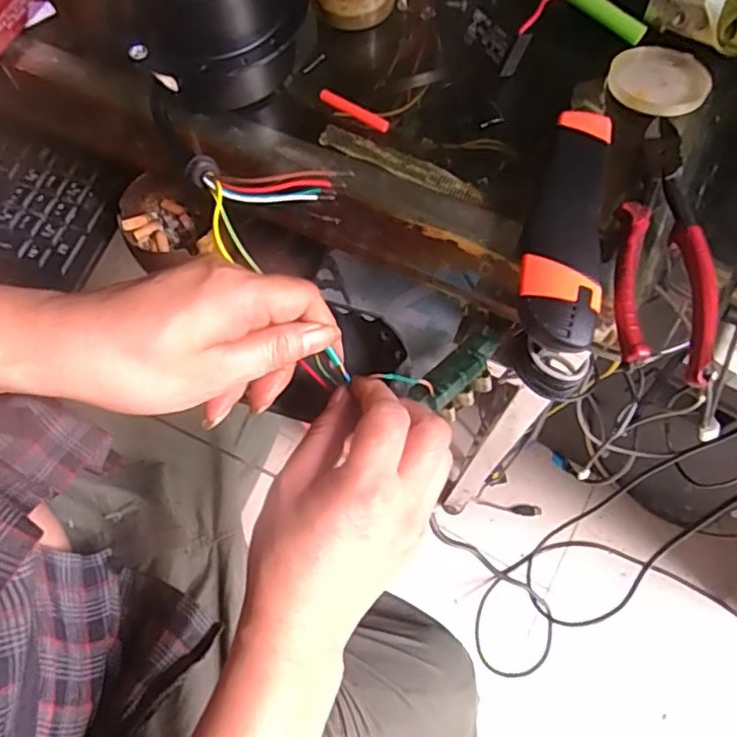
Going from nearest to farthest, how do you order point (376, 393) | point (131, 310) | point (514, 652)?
point (131, 310) → point (376, 393) → point (514, 652)

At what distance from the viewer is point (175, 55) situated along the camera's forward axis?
0.322 m

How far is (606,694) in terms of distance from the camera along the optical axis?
102.4 cm

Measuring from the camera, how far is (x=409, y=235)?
331 millimetres

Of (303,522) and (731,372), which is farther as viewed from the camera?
(731,372)

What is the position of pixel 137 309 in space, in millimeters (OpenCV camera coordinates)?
(-108, -28, 283)

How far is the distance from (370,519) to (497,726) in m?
0.935

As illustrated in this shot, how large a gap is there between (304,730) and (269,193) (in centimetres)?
27.6

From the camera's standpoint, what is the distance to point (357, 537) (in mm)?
298

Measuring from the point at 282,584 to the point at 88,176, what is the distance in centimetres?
35.5

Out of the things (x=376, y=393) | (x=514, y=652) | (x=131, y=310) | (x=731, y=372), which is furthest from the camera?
(x=514, y=652)

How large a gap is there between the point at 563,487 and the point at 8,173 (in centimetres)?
96.6

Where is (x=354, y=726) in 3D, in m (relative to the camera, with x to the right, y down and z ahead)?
(-0.010, 0.264, 0.448)

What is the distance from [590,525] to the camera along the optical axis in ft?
3.580

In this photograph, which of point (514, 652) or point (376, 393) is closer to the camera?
point (376, 393)

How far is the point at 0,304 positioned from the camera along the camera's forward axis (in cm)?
28.8

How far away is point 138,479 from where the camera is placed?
0.516 metres

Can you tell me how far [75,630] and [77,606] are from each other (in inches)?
0.59

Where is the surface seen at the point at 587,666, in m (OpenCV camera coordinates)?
(0.376, 0.511, 1.040)

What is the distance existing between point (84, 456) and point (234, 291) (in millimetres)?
242

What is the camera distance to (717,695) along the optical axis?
1.022 metres

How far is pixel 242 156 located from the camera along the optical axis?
1.168ft

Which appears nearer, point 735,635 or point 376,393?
point 376,393
